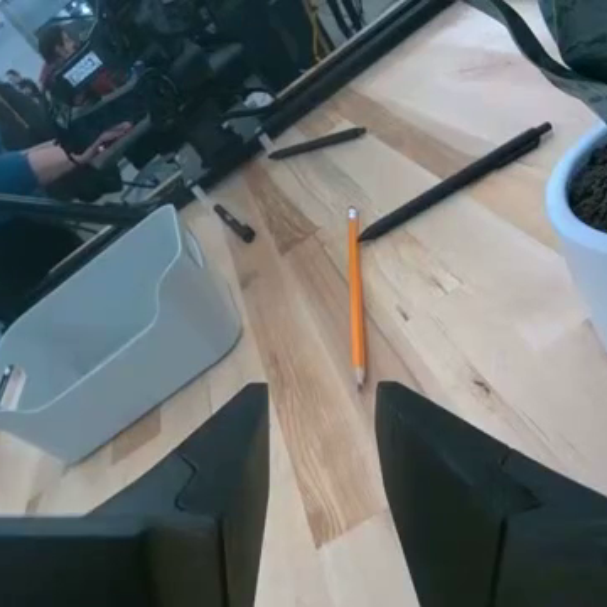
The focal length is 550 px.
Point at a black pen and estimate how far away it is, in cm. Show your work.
Pixel: (525, 142)
Edge pixels: (360, 237), (550, 128)
Size in pixels = sqrt((550 - 360)^2 + (237 - 128)^2) = 219 px
True size ≈ 14.4 cm
Depth = focal length * true size / size in pixels = 550 * 14.4 / 219 = 36.2 cm
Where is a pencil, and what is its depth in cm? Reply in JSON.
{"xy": [353, 211], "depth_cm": 43.7}
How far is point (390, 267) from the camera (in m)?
0.362
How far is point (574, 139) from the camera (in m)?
0.344
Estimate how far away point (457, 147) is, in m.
0.421
